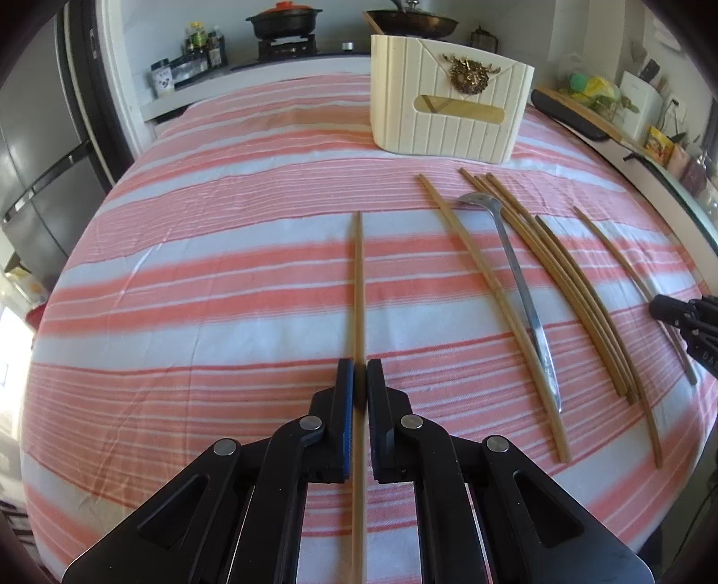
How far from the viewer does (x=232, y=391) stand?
0.390ft

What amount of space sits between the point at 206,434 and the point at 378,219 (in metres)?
0.170

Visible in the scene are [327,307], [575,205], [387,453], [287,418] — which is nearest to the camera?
[387,453]

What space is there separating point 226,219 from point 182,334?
0.324 feet

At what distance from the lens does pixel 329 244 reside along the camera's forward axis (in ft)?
0.572

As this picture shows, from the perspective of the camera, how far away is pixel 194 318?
14.2cm

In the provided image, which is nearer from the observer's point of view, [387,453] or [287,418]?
[387,453]

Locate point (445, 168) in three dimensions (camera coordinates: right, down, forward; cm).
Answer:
(8.5, -12.3, 23.4)

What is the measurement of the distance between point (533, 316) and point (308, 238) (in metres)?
0.150

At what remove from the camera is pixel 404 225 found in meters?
0.186

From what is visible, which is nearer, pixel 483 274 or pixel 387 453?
pixel 387 453

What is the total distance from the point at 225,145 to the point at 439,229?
0.272m

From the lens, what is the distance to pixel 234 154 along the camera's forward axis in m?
0.256

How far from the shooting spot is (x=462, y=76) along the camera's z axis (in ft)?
0.579

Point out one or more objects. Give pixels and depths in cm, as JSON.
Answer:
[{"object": "cream ribbed utensil box", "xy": [449, 112], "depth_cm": 21.2}, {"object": "wooden chopstick", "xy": [357, 288], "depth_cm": 15.4}, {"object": "metal spoon", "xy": [520, 279], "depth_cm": 15.6}]

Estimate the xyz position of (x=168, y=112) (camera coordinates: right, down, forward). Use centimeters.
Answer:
(-49.5, -48.6, 47.9)

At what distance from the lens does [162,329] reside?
13.7cm

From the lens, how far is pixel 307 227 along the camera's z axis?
184 mm
